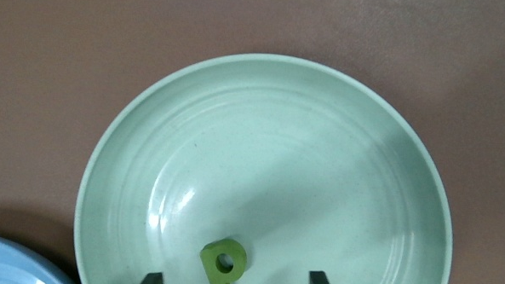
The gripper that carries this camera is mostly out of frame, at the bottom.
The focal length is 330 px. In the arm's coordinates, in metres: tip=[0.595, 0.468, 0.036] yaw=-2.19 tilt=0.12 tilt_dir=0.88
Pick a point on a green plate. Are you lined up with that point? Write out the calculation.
Green plate: at (393, 178)
Spot straight below the gripper: (244, 262)
Error right in the picture ≈ 0.081 m
Error up in the picture ≈ 0.048 m
Picture right, in the arm's axes = (cos(yaw), sin(yaw)) = (cos(-2.19), sin(-2.19)) = (-0.580, -0.814)
Picture up, in the arm's axes = (-sin(yaw), cos(yaw)) = (0.814, -0.580)
Move = error right × picture right + error up × picture up = 0.081 × (-0.580, -0.814) + 0.048 × (0.814, -0.580) = (-0.008, -0.094) m
Goal = tip + move = (0.595, 0.468) + (-0.008, -0.094) = (0.587, 0.374) m
Length of the move = √((-0.008)² + (-0.094)²) = 0.094 m
Lined up (within 0.02 m)? 0.094 ≥ 0.02, so no
